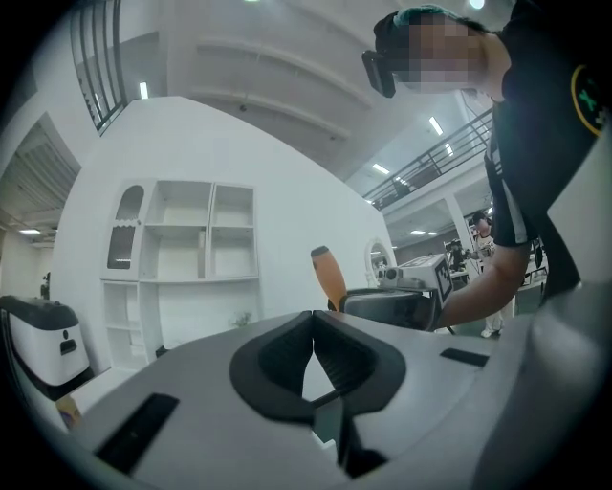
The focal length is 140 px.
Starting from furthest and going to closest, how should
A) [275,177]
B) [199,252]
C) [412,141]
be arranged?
[412,141]
[275,177]
[199,252]

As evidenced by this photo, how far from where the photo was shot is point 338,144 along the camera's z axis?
4.91 meters

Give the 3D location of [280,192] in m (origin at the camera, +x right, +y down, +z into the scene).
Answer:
(-0.261, -0.488, 1.383)

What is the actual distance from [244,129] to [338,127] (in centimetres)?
457.3

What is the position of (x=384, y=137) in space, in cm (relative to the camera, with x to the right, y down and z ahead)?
(302.4, -406.4, 448.9)

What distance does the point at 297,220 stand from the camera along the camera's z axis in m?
1.38

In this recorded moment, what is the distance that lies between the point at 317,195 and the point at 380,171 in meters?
6.10

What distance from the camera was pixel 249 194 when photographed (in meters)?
1.05

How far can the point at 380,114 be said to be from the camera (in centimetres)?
371.6

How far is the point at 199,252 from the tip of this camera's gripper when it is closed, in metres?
0.86

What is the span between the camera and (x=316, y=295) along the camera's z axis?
123.6 centimetres

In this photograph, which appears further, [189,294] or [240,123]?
[240,123]

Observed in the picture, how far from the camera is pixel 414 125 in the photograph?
3596 millimetres

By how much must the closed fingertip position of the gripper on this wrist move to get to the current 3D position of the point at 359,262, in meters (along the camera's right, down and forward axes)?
(0.610, 0.195, 1.538)

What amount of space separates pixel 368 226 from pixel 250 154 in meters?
1.77

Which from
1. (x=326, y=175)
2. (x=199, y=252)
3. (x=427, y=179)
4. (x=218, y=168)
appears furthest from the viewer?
(x=427, y=179)

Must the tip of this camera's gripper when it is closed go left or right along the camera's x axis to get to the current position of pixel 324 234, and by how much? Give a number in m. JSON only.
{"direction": "right", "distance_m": 0.177}

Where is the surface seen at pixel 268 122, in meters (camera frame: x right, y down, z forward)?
(-1.326, -4.111, 4.030)

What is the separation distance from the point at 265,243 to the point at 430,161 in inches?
224.35

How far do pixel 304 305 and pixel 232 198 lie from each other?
1.05 m

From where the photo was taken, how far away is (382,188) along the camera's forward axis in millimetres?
4849

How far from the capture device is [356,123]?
4.23 m

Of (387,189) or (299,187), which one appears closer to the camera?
(299,187)

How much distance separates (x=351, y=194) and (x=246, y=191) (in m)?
1.52

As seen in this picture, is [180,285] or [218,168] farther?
[218,168]

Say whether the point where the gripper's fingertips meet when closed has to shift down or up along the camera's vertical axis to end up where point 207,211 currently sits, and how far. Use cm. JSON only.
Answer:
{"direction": "up", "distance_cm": 30.0}

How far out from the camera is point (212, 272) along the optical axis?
904 mm
